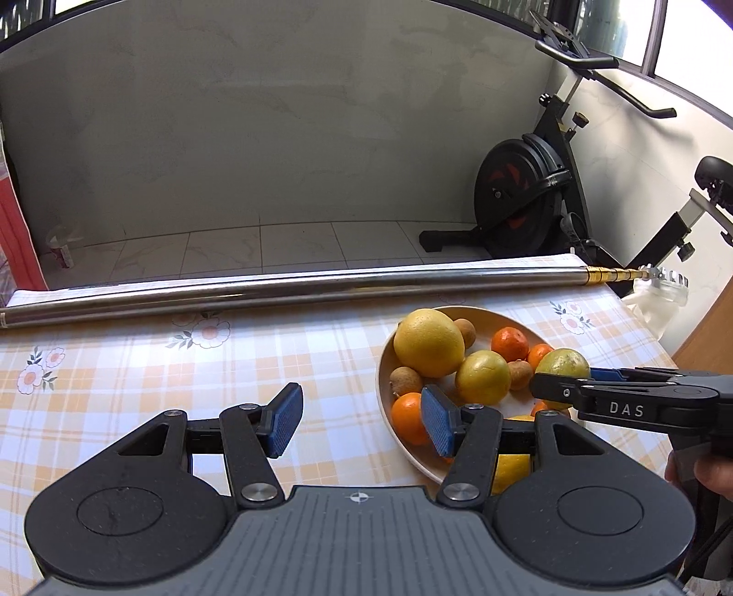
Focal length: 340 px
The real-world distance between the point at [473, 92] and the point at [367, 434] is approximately one hundred thirty-seven centimetres.
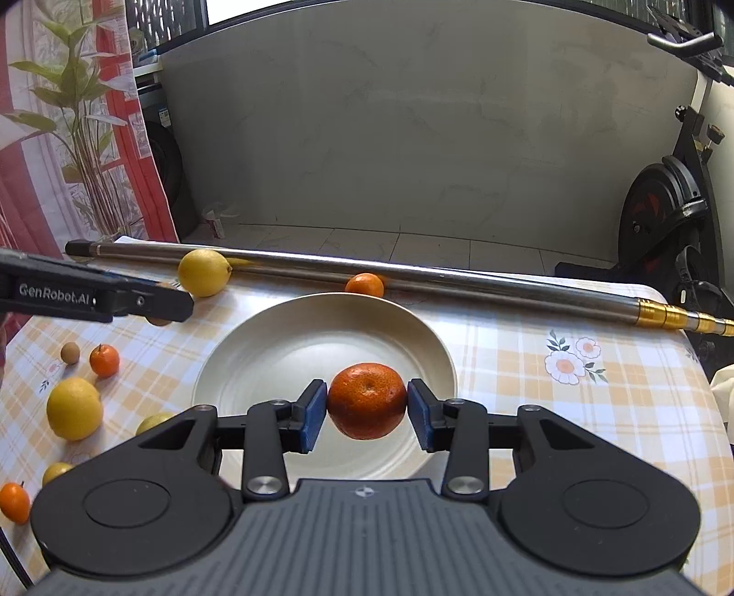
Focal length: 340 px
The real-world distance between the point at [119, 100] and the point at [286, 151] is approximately seventy-seven centimetres.
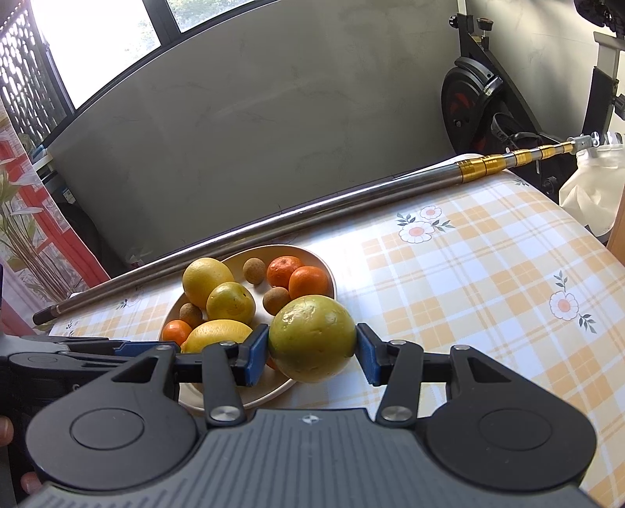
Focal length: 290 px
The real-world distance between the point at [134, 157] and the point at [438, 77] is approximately one hundred fifty-two centimetres.
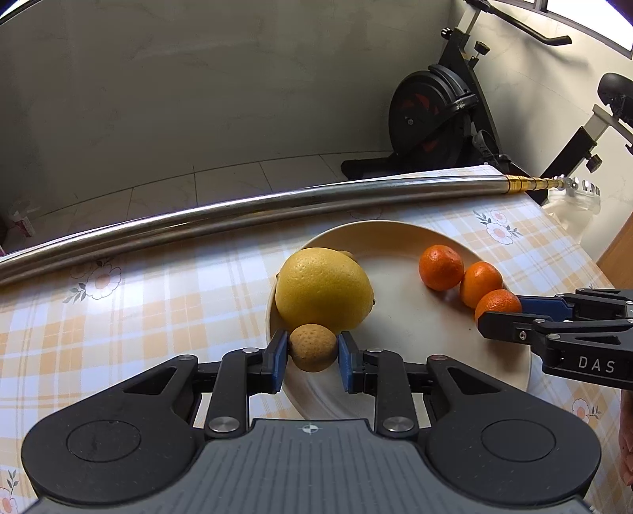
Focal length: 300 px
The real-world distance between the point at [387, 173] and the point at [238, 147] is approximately sixty-seven centimetres.
